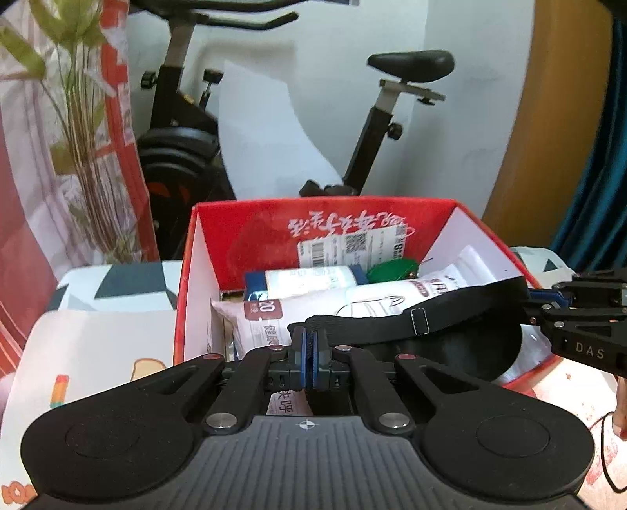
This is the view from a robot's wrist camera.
In this image, the depth of point (530, 139) is roughly 47cm.
The camera's distance to point (89, 319) comes out to 29cm.
The printed cover near (89, 352) lies at roughly 26cm from the camera.
The distance separating the printed cover near (89, 352) and point (89, 319) is roughly 5cm.
Between the open red box near (184, 298) and point (121, 359), the one that comes first in depth is the open red box near (184, 298).
The Euclidean distance from the open red box near (184, 298) to point (522, 217) measures 80cm.
In the real scene, point (121, 359) and point (488, 215) are separated by 81cm, point to point.
For point (164, 366) versus point (488, 215), closer to the camera is point (164, 366).
